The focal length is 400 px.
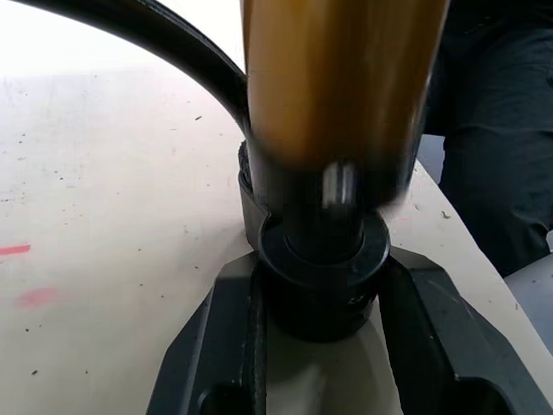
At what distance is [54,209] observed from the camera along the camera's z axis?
117mm

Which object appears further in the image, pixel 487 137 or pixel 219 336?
pixel 487 137

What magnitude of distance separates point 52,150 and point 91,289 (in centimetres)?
6.1

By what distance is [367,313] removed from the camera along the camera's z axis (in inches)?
3.73

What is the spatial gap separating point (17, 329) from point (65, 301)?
0.01 meters

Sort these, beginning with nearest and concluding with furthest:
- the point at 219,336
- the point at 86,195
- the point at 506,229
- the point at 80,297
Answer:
the point at 219,336
the point at 80,297
the point at 86,195
the point at 506,229

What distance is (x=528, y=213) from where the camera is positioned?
450mm

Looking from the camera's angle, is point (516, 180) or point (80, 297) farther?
point (516, 180)

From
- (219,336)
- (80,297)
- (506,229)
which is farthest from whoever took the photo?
(506,229)

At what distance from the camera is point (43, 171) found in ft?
0.42

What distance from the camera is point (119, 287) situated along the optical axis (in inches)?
3.91

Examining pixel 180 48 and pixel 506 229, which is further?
pixel 506 229

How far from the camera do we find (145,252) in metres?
0.11

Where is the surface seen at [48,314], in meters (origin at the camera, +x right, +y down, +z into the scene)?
(-0.054, 0.026, 0.093)

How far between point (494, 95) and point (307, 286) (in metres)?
0.55

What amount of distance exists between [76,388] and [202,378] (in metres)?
0.04

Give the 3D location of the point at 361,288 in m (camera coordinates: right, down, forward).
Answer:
(0.017, 0.017, 0.080)

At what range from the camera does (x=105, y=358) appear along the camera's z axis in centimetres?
8.7

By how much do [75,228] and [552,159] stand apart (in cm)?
54.0

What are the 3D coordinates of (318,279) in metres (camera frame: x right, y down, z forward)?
(0.008, 0.014, 0.079)

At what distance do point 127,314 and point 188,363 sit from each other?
39 mm

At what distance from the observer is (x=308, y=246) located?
0.08 meters

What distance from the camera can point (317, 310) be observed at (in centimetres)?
8.2
